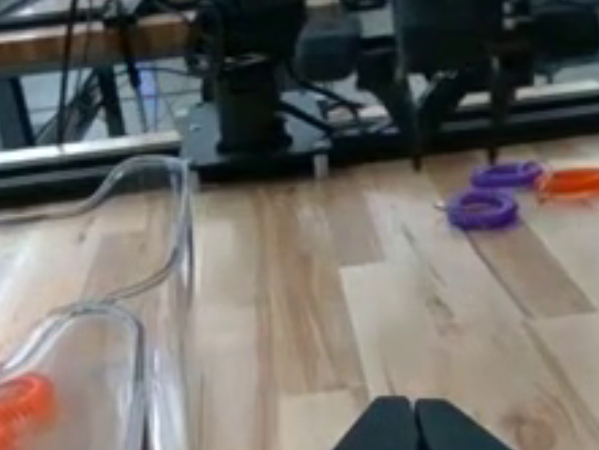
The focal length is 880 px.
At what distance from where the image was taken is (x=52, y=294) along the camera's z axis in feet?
1.90

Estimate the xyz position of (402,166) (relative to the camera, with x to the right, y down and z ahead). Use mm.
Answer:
(87, -48, 736)

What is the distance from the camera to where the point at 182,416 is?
1.373 ft

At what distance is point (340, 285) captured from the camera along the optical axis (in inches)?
21.00

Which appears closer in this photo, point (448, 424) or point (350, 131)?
point (448, 424)

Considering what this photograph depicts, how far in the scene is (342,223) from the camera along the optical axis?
631 millimetres

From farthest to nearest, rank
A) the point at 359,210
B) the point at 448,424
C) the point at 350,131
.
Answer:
1. the point at 350,131
2. the point at 359,210
3. the point at 448,424

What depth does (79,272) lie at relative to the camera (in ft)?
2.00

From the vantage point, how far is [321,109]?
787 mm

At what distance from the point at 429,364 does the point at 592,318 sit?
0.10 metres

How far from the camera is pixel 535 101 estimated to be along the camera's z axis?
2.572 feet

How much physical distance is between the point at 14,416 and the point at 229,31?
362 millimetres

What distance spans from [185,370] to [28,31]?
90.8 cm

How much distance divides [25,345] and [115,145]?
1.162ft

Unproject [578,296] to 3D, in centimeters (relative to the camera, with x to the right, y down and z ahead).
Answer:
(15.6, 4.0, 48.1)

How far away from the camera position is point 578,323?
0.46m

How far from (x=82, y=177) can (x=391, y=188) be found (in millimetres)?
266

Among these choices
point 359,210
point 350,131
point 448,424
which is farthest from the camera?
point 350,131

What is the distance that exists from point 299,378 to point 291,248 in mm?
172

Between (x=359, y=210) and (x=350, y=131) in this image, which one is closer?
(x=359, y=210)

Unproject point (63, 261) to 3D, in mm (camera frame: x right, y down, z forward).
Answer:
(-167, 27, 634)

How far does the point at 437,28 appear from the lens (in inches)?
19.81
